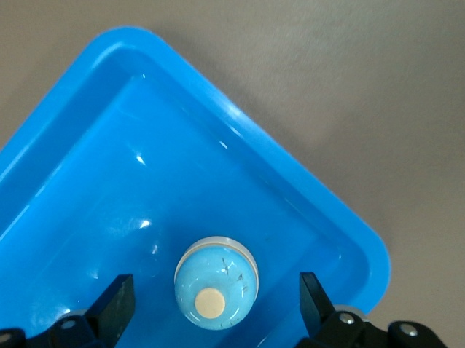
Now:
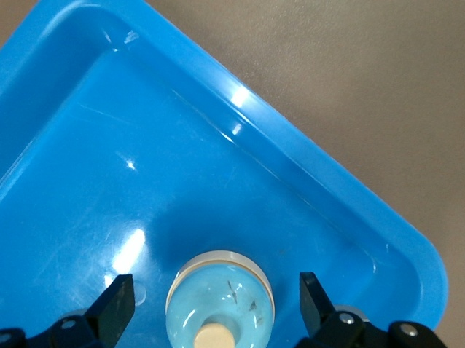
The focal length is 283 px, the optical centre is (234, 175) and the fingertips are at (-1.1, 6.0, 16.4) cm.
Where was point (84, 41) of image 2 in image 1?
[120, 70]
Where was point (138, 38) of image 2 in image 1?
[161, 70]
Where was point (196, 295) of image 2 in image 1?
[198, 268]
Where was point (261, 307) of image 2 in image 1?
[246, 279]
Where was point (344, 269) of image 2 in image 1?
[315, 254]
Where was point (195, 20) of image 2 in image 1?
[205, 54]
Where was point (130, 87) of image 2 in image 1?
[152, 105]
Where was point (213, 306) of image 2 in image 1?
[210, 276]
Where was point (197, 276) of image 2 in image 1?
[200, 254]
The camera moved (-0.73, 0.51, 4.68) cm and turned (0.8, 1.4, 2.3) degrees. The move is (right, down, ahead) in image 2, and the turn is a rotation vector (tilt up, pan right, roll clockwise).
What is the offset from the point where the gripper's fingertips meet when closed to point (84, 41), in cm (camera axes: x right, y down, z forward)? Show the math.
In image 1: (120, 70)
Lens distortion: small
With the camera's turn undone = (120, 70) rotated by (-0.8, -1.4, -2.3) degrees = (108, 78)
Shift in y = 78 - 41 = 37 px
Pixels from centre = 78 - 175 = -97 px
Depth = (focal length * move down - pixels from centre * move ahead) / shift = (283 * 0.51 - (-97) * 4.68) / 37 = (144.33 - (-453.96)) / 37 = 598.29 / 37 = 16.2 cm
Right of the camera ~ -8.7 cm
Down from the camera ~ -7.8 cm
From the fingertips = (right, down, depth) - fingertips = (-8.7, -7.8, 16.2) - (-1.1, 6.0, 16.4) = (-7.6, -13.8, -0.2) cm
Would closing now pinch that exact spot? no
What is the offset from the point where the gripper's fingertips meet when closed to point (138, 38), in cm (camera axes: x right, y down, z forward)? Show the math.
In image 1: (161, 70)
Lens distortion: small
With the camera's turn undone = (161, 70) rotated by (-0.8, -1.4, -2.3) degrees = (150, 77)
Shift in y = 77 - 38 = 39 px
Pixels from centre = 77 - 175 = -98 px
Depth = (focal length * move down - pixels from centre * move ahead) / shift = (283 * 0.51 - (-98) * 4.68) / 39 = (144.33 - (-458.64)) / 39 = 602.97 / 39 = 15.5 cm
Right of the camera = (x - centre x) * depth / focal length = (138 - 234) * 15.5 / 283 = -5.3 cm
Down from the camera = (y - centre y) * depth / focal length = (38 - 175) * 15.5 / 283 = -7.5 cm
From the fingertips = (right, down, depth) - fingertips = (-5.3, -7.5, 15.5) - (-1.1, 6.0, 16.4) = (-4.2, -13.5, -0.9) cm
Would closing now pinch that exact spot? no
